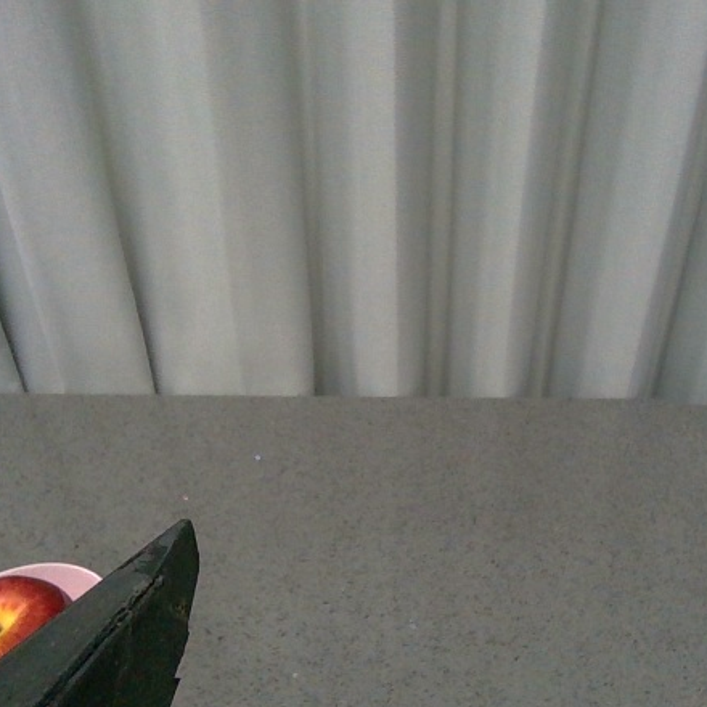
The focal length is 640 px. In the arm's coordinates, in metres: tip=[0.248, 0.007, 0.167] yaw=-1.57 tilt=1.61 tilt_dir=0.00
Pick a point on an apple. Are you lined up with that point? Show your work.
Apple: at (5, 609)
Where the gripper would land if lowered straight down: below the picture
Gap right in the picture ~ -0.228 m
Gap up in the picture ~ 0.177 m
Picture right, in the arm's axes = (cos(yaw), sin(yaw)) = (cos(-1.57), sin(-1.57)) = (0.001, -1.000)
Picture up, in the arm's axes = (-sin(yaw), cos(yaw)) = (1.000, 0.001)
Move = gap right * picture right + gap up * picture up = -0.228 * (0.001, -1.000) + 0.177 * (1.000, 0.001) = (0.177, 0.228) m
Target = tip + move = (0.248, 0.007) + (0.177, 0.228) = (0.425, 0.235) m
Distance to move = sqrt(0.177**2 + 0.228**2) = 0.289 m
Lined up (within 0.02 m)? 0.289 >= 0.02, so no
